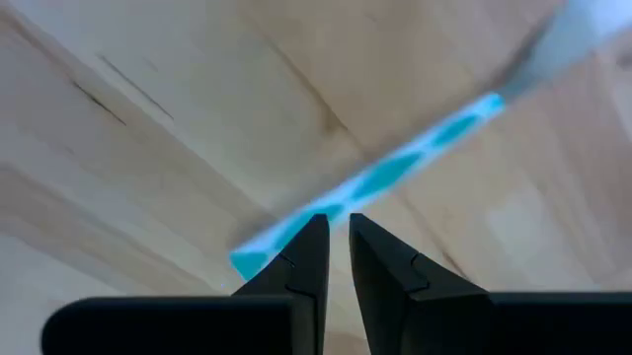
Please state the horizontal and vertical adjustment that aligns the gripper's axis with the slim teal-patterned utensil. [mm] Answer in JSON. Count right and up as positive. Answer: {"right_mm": 88, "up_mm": 68}
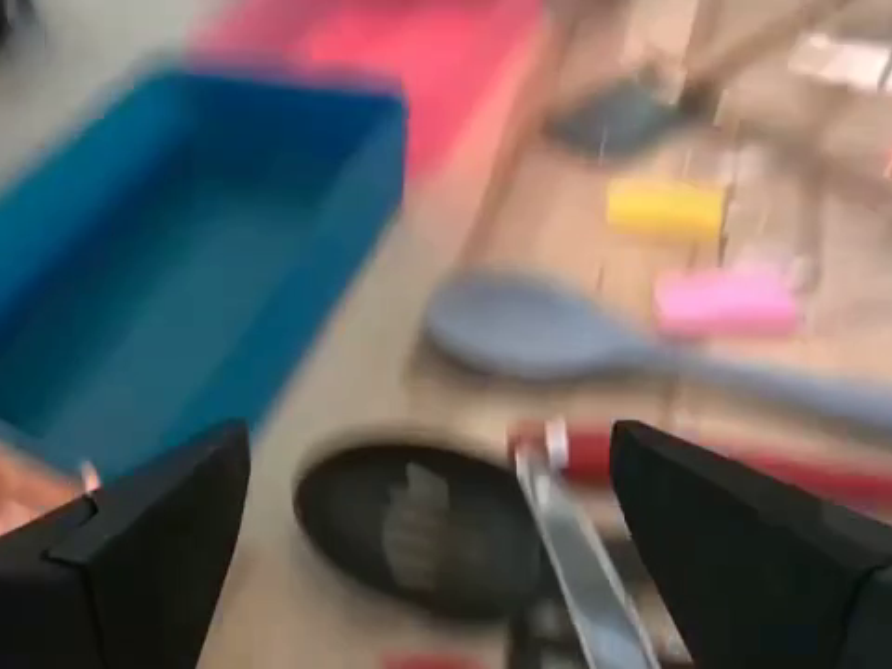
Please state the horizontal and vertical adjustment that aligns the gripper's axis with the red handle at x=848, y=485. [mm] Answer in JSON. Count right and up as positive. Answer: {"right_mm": 146, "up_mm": -58}
